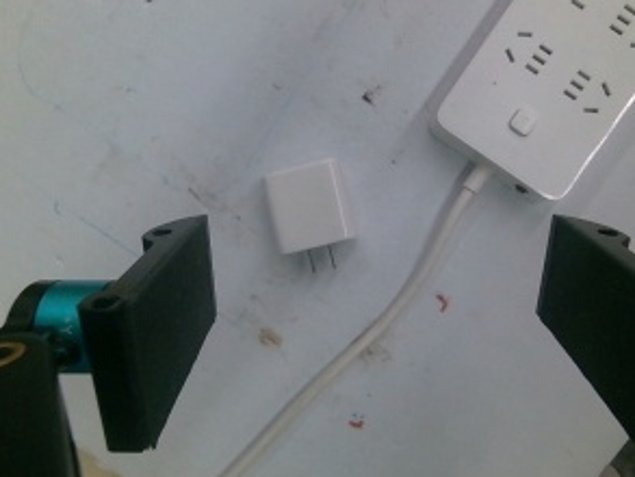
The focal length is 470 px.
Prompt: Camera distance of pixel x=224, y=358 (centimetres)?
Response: 31.1 centimetres.

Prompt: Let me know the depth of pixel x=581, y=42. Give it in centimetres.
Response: 25.3 centimetres.

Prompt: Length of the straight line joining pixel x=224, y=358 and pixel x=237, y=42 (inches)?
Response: 8.1 inches.

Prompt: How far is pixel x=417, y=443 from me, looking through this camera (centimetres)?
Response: 29.9 centimetres.

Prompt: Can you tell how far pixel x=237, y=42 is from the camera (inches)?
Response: 11.9 inches.

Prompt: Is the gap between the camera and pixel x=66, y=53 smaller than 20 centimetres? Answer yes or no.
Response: No.

